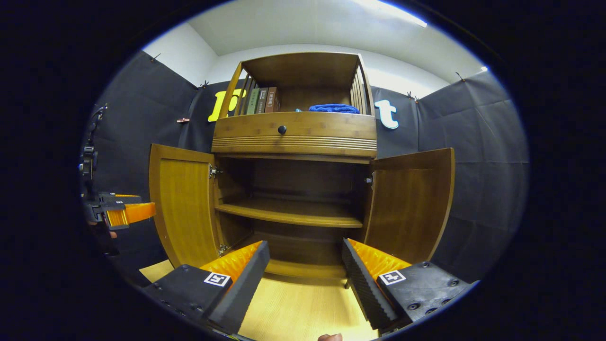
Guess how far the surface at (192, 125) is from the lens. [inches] Close to 10.5 inches.
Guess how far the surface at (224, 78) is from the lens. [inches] Close to 12.1 inches.
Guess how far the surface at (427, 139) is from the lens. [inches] Close to 12.0 inches.
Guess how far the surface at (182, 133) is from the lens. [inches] Close to 10.3 inches.
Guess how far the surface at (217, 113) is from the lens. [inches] Close to 11.2 inches.
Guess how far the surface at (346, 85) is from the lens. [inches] Close to 10.2 inches.
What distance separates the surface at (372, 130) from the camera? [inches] 5.6 inches or so.
